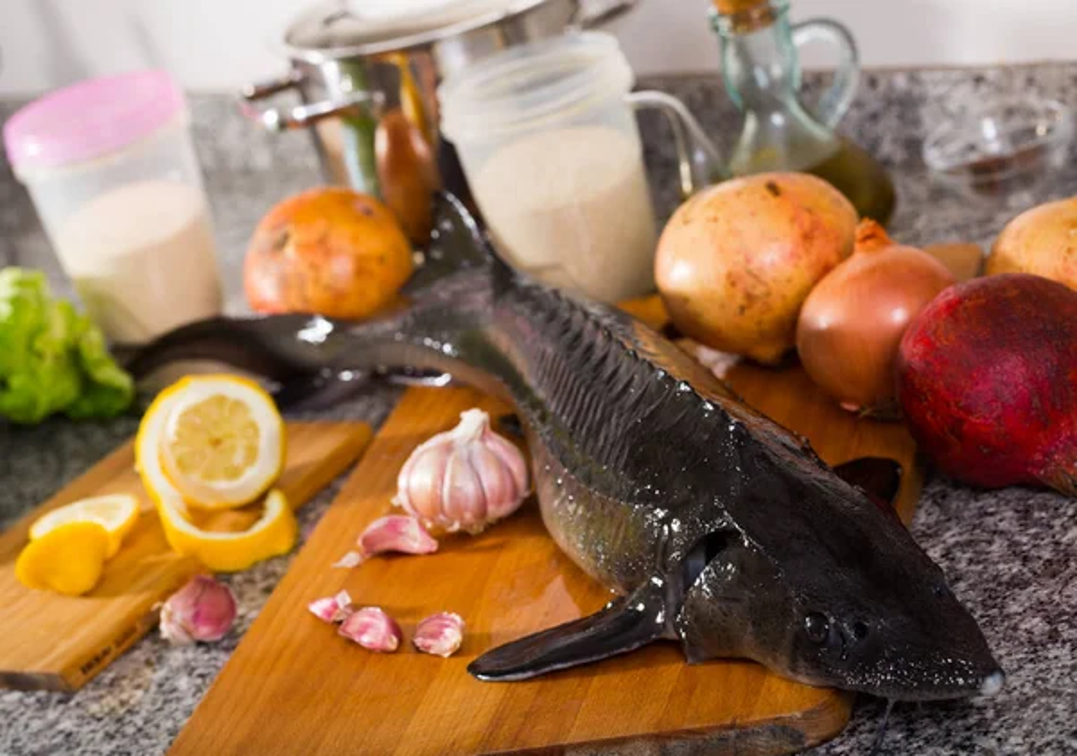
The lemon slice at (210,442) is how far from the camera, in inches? 39.4
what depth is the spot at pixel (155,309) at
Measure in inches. 47.9
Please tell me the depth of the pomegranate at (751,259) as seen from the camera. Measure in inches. 38.1
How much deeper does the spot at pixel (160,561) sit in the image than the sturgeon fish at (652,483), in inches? 5.6
